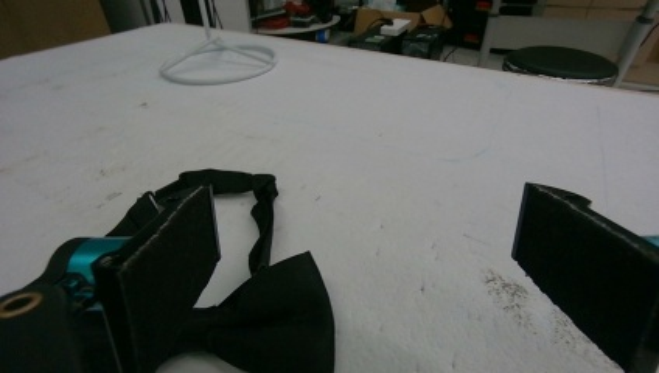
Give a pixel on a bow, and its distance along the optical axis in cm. column 264, row 322, 12.5 cm
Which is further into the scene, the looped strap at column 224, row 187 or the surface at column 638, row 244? looped strap at column 224, row 187
